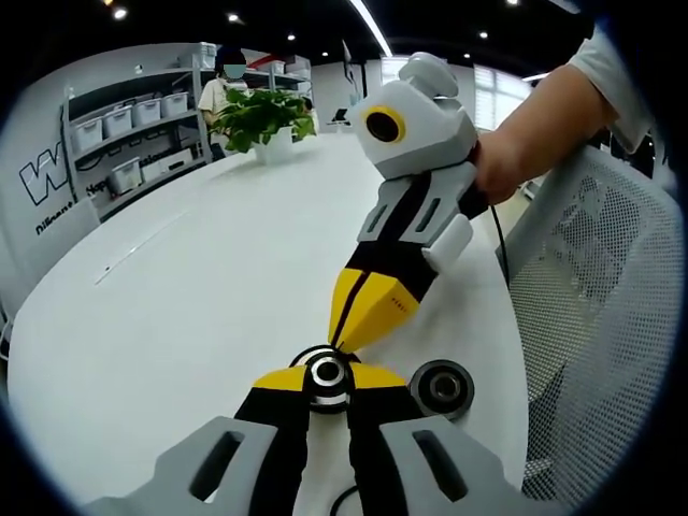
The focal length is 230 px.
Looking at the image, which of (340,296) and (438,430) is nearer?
(438,430)

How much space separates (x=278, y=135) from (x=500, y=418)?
85.3 cm

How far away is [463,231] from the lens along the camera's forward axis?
0.11 meters

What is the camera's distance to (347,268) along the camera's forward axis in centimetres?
15.1

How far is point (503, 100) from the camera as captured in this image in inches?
122.84

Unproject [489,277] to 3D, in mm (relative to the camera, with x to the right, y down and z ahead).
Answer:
(159, 17, 204)

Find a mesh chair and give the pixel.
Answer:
[602,321]

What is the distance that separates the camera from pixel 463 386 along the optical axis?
10.5 centimetres

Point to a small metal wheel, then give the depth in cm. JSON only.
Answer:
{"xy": [328, 375], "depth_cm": 12.6}

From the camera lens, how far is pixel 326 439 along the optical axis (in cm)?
10.2

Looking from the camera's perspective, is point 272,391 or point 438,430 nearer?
point 438,430

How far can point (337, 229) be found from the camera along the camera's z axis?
0.30m

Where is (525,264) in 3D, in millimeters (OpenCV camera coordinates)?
(219, 4, 203)

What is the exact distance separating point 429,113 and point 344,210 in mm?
250

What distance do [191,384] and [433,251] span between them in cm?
18.6

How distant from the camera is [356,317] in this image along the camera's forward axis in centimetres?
12.2

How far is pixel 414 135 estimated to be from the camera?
0.378 ft

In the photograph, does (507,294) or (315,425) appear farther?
(507,294)

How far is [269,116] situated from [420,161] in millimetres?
681
